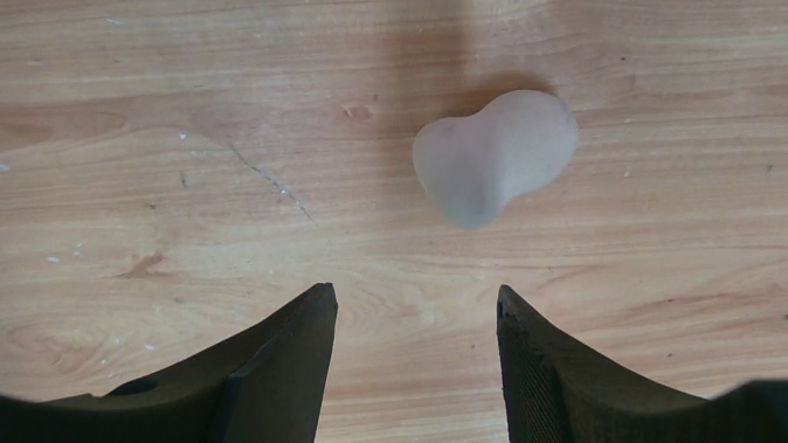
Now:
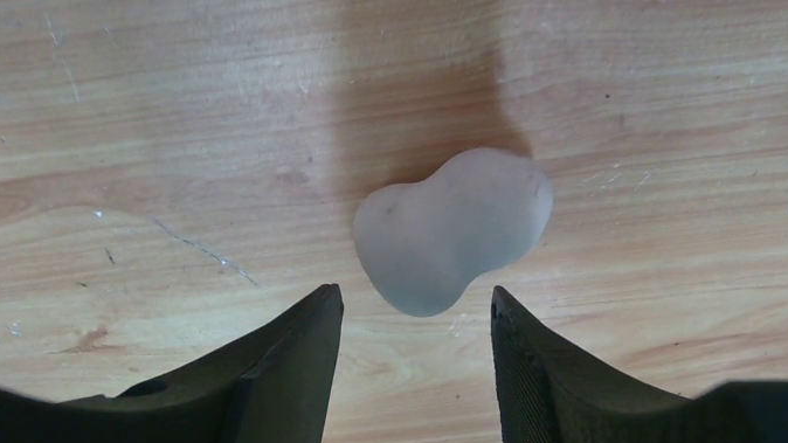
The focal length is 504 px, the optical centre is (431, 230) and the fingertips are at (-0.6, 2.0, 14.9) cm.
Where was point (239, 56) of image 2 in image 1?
[331, 1]
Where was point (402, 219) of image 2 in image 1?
[460, 135]
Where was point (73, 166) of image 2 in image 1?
[170, 89]
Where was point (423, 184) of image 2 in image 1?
[473, 117]
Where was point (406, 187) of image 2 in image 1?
[458, 117]
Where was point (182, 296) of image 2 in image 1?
[240, 224]
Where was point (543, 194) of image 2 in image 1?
[572, 135]
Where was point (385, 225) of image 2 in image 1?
[445, 139]
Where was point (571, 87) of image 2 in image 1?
[594, 48]
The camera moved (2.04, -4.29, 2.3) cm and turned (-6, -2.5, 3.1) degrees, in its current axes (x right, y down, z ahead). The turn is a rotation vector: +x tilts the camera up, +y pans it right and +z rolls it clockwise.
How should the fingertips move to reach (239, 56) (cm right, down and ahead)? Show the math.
Match in image 1: (331, 1)
Lens distortion: small
Without the rotation = (331, 1) rotated by (6, 2.5, -3.1) degrees = (335, -58)
Parallax in y = -58 - 56 = -114 px
Pixels from centre = -58 - 230 = -288 px
Depth = (focal length * move down - pixels from centre * move ahead) / parallax = (504 * (-4.29) - (-288) * 2.3) / (-114) = (-2162.16 - (-662.4)) / (-114) = -1499.76 / (-114) = 13.2 cm
Right of the camera = (x - centre x) * depth / focal length = (239 - 431) * 13.2 / 504 = -5.0 cm
Down from the camera = (y - centre y) * depth / focal length = (56 - 230) * 13.2 / 504 = -4.6 cm
From the fingertips = (right, down, depth) - fingertips = (-5.0, -4.6, 13.2) - (-0.6, 2.0, 14.9) = (-4.4, -6.6, -1.7) cm
Between the fingers? no
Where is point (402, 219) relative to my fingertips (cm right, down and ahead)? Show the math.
Match in image 1: (460, 135)
Lens distortion: small
Without the rotation = (460, 135) rotated by (6, 2.5, -3.1) degrees = (476, 77)
Parallax in y = 77 - 219 = -142 px
Pixels from centre = 77 - 230 = -153 px
Depth = (focal length * move down - pixels from centre * move ahead) / parallax = (504 * (-4.29) - (-153) * 2.3) / (-142) = (-2162.16 - (-351.9)) / (-142) = -1810.26 / (-142) = 12.7 cm
Right of the camera = (x - centre x) * depth / focal length = (402 - 431) * 12.7 / 504 = -0.7 cm
Down from the camera = (y - centre y) * depth / focal length = (219 - 230) * 12.7 / 504 = -0.3 cm
From the fingertips = (right, down, depth) - fingertips = (-0.7, -0.3, 12.7) - (-0.6, 2.0, 14.9) = (-0.1, -2.3, -2.2) cm
Between the fingers? no
